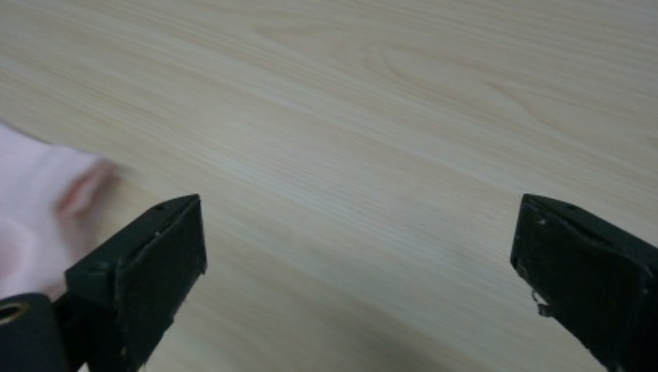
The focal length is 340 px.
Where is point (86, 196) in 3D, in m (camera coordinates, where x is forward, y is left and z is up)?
(0.171, 0.124, -0.005)

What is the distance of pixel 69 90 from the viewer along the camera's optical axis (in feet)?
0.695

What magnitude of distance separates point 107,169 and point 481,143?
203mm

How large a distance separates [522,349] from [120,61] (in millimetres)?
278

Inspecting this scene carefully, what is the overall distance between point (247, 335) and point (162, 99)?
0.489 feet

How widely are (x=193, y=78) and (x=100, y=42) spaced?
0.083m

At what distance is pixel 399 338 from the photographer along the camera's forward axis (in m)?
0.137

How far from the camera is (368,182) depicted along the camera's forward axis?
173 mm

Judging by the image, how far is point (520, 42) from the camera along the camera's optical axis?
0.730ft

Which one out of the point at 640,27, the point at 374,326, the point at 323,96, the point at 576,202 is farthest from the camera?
the point at 640,27

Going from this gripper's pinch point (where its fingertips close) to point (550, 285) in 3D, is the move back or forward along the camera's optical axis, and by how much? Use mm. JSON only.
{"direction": "back", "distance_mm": 34}

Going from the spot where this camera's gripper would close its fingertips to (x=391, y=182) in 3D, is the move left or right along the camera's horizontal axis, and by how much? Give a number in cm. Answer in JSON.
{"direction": "right", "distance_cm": 2.4}

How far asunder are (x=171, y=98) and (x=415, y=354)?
0.192 m

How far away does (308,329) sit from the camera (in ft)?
0.458

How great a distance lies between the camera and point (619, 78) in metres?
0.205

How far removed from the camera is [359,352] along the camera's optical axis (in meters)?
0.135

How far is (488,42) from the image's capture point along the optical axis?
0.223 meters

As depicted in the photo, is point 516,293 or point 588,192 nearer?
point 516,293

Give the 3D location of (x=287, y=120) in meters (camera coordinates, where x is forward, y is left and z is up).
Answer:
(0.195, 0.023, 0.038)

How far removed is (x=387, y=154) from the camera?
0.181 metres

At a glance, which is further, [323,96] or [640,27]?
[640,27]

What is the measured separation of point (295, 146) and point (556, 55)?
0.179 m

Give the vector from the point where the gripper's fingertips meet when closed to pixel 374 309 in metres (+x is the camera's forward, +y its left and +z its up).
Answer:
(0.030, -0.011, -0.046)

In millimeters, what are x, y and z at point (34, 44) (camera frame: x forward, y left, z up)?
(235, 206, 99)

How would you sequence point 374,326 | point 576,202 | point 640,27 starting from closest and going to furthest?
point 374,326 < point 576,202 < point 640,27

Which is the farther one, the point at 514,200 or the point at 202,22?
the point at 202,22

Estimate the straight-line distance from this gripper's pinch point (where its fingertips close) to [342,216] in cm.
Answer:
5.3
